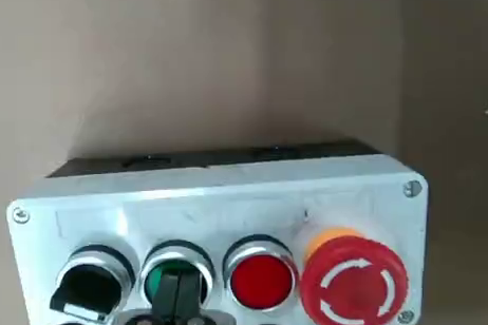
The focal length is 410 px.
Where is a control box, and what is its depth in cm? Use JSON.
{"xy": [302, 237], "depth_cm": 16.3}
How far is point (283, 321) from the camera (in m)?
0.167
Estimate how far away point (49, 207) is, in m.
0.165
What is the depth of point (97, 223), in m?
0.165
